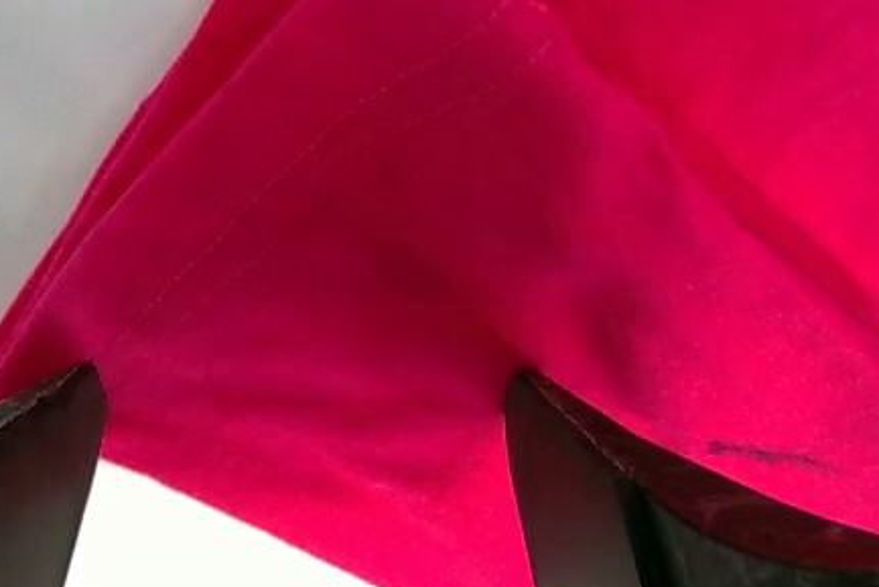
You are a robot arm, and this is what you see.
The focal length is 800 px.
Checking: how far is the red cloth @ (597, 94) from my camera right now (centimeters)? No need to be exact. Use a full sentence.
The range from the camera to the red cloth is 11 cm.
teleop check: sideways distance from claw to the red cloth (centimeters)? No need to be exact. Use a full sentence.
Seen from the wrist camera, the red cloth is offset from the fingertips by 4 cm to the right.
